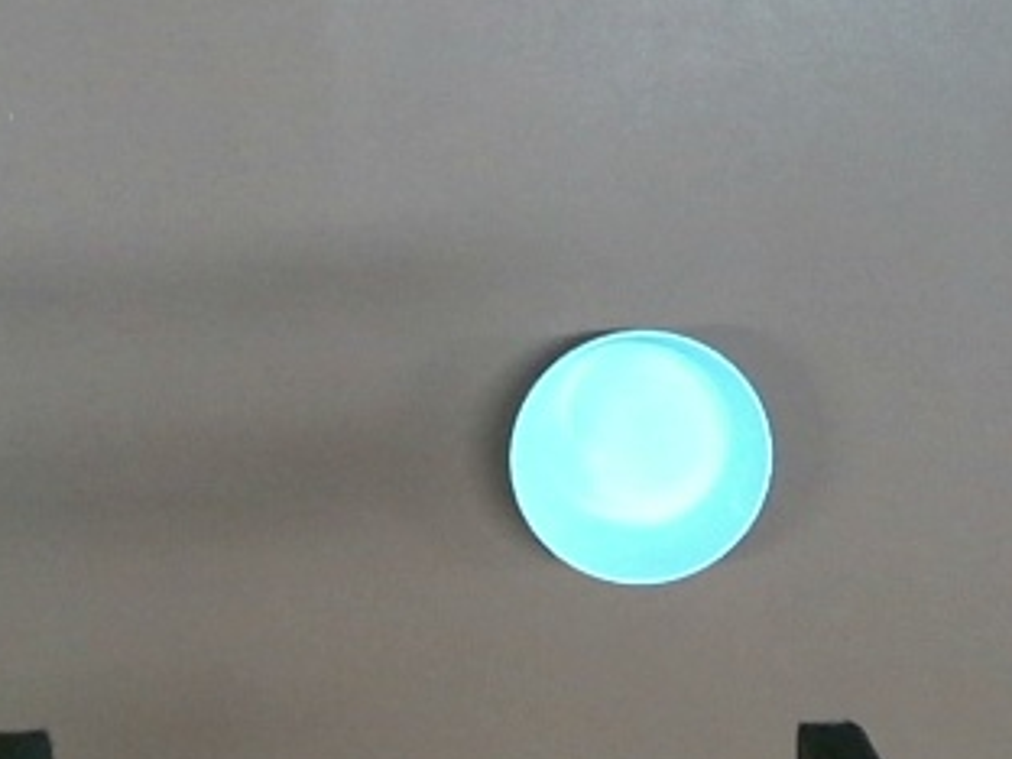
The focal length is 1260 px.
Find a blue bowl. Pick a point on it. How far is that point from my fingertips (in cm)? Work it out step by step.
Where the fingertips would meet: at (428, 747), depth ~ 16.4 cm
Blue bowl: at (643, 429), depth ~ 60.1 cm
Ahead = object depth - fingertip depth = 60.1 - 16.4 = 43.7 cm
Right of the fingertips ~ 7.4 cm
Down from the fingertips ~ 0.7 cm
Straight-line distance = sqrt(ahead**2 + right**2 + down**2) = sqrt(43.7**2 + 7.4**2 + 0.7**2) = 44.3 cm
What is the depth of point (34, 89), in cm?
59.0
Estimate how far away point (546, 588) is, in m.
0.62
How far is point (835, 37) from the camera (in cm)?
57.8
